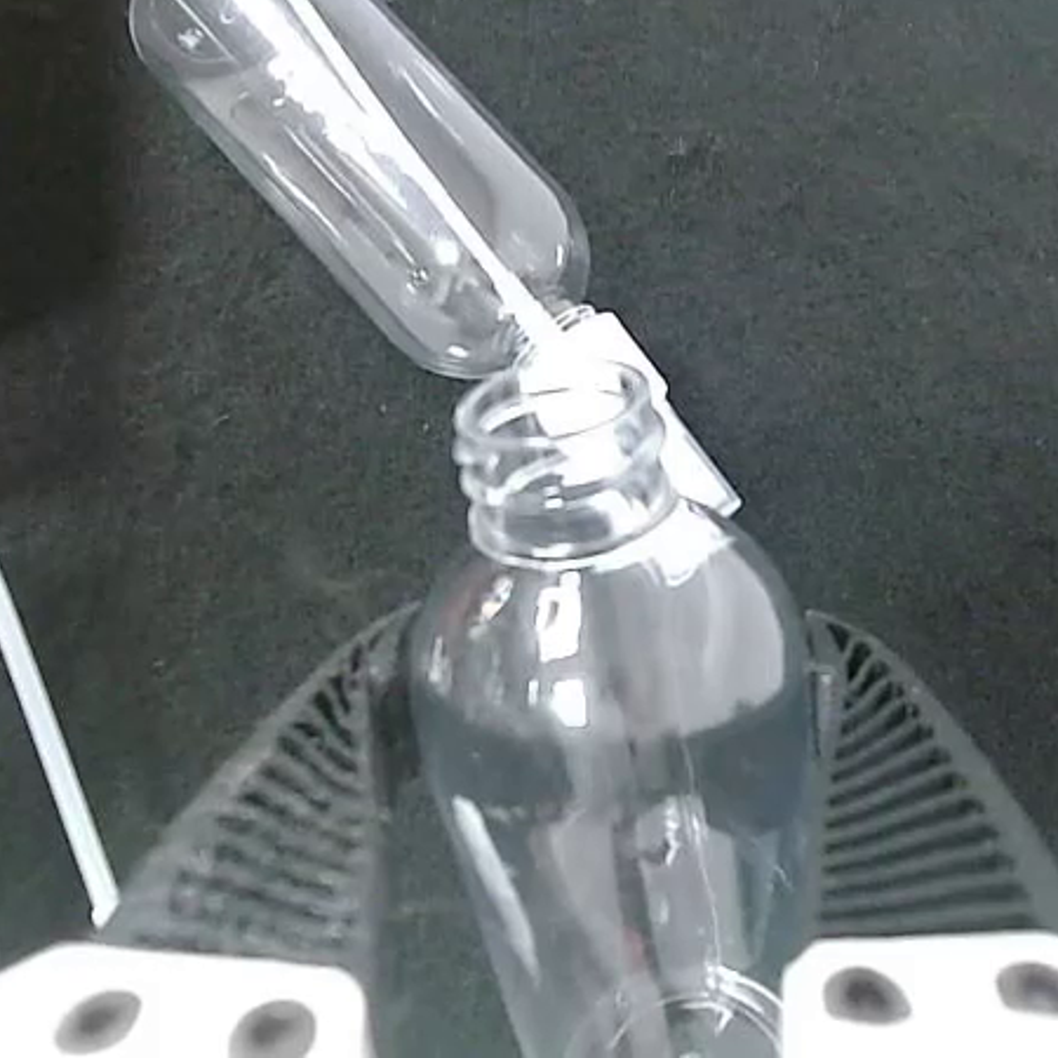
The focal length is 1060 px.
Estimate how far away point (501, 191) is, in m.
0.187
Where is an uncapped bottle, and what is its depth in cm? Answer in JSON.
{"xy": [607, 824], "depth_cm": 11.4}
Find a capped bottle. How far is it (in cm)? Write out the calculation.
Location: (358, 142)
Endpoints: (363, 304), (523, 152)
Apparent span = √((523 − 363)² + (304 − 152)²) = 221 px
Actual span ≈ 4.0 cm
Distance = focal length × actual span / apparent span = 1060 × 4.0 / 221 = 19.2 cm
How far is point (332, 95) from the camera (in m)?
0.192
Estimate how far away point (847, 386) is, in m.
0.208
